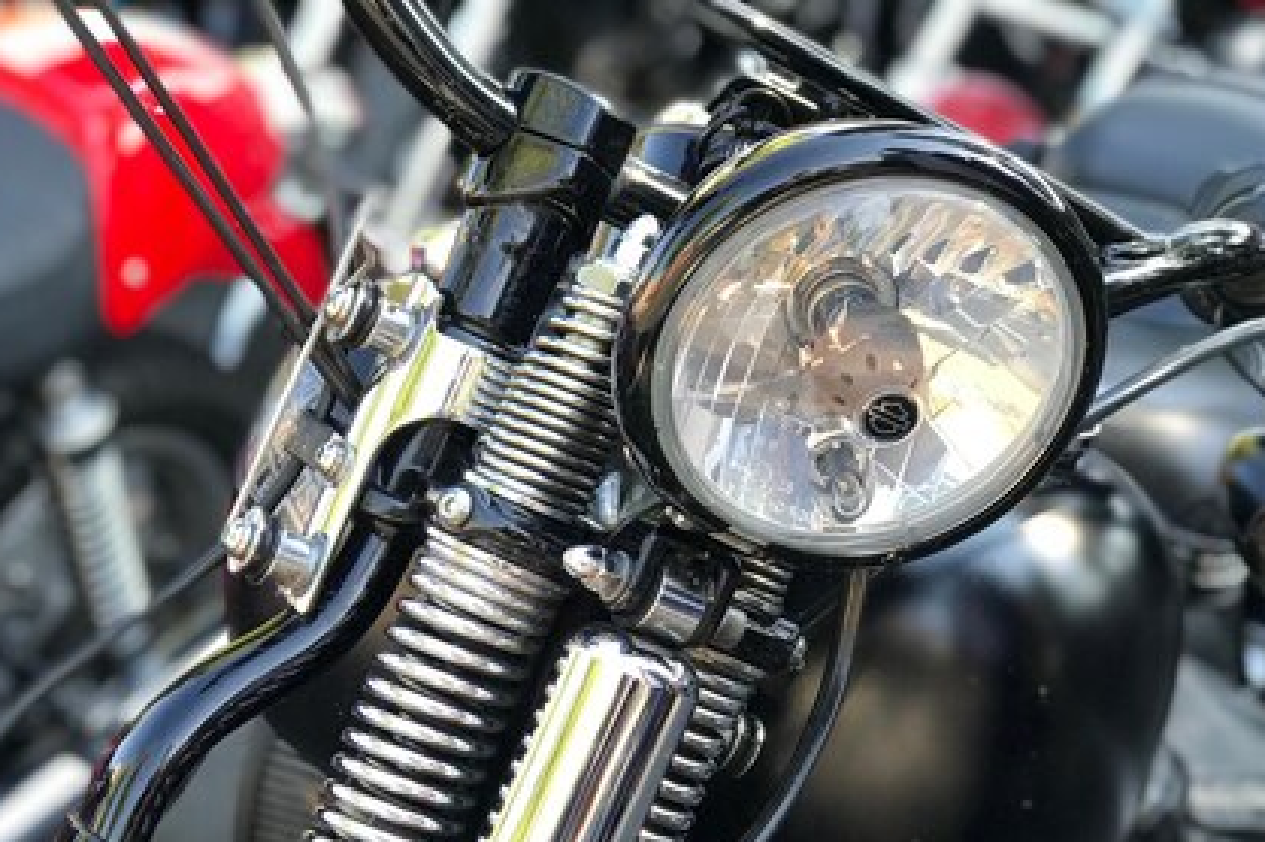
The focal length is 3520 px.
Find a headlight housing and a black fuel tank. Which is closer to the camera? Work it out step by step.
Headlight housing: at (864, 343), depth ≈ 124.4 cm
Black fuel tank: at (972, 743), depth ≈ 147.9 cm
Compare the depths: 124.4 < 147.9
Answer: headlight housing
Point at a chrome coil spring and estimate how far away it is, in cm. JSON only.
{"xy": [437, 710], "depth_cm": 130.4}
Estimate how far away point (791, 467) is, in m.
1.252
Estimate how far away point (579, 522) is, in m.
1.300
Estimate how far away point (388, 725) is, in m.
1.304
